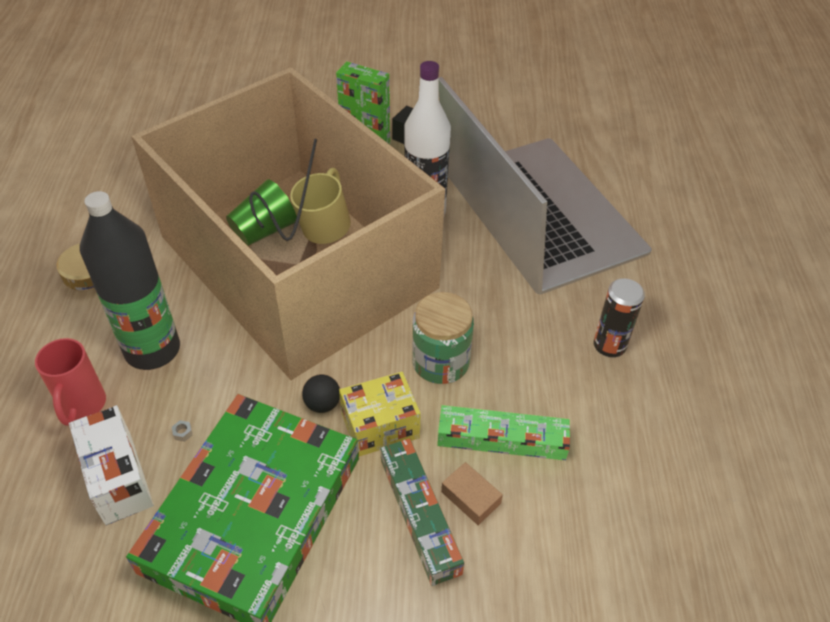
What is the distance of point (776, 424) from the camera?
1227 mm

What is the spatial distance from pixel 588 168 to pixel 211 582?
1027 mm

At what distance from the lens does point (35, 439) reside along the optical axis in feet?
3.910

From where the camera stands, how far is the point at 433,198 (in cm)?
121.9

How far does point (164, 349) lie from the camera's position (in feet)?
4.124

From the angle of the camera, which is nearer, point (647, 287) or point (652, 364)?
point (652, 364)

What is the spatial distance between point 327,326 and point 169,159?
1.310 ft

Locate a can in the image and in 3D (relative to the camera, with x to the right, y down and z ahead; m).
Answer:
[618,317], at (0.301, 0.010, 1.225)

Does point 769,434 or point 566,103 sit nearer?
point 769,434

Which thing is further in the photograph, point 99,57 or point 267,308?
point 99,57

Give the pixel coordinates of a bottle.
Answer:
(128, 285)

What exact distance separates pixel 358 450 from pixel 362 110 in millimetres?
691

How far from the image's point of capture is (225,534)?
104.4cm

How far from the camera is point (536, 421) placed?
1179 millimetres

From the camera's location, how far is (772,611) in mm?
1046

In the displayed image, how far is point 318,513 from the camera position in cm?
107.0

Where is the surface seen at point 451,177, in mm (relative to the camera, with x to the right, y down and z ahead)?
(68, -250, 1558)

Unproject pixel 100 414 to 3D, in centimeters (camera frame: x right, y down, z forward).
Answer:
(-42.8, 14.1, 113.0)

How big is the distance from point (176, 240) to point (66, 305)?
20.4 centimetres
